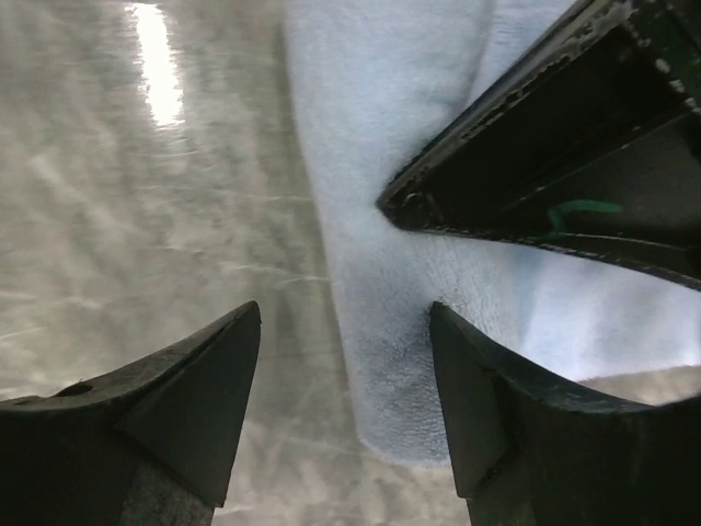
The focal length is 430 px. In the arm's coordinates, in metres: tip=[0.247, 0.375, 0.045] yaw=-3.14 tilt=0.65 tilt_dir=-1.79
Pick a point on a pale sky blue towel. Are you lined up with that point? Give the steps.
Pale sky blue towel: pixel (386, 70)
Where the gripper would land if lowered straight down: (341, 305)
Offset right in the picture: about 0.015 m
Offset up in the picture: about 0.080 m
Picture right, in the arm's axes = (cos(yaw), sin(yaw)) = (cos(-3.14), sin(-3.14)) = (-1.000, -0.002)
Picture up, in the arm's axes = (-sin(yaw), cos(yaw)) = (0.002, -1.000)
Move = offset right * picture right + offset up * picture up = 0.015 * (-1.000, -0.002) + 0.080 * (0.002, -1.000) = (-0.015, -0.080) m
Target = tip + move = (0.247, 0.375) + (-0.015, -0.080) = (0.232, 0.295) m
Distance to move = sqrt((-0.015)^2 + (-0.080)^2) = 0.081 m
Lined up (within 0.02 m)? 0.081 >= 0.02, so no
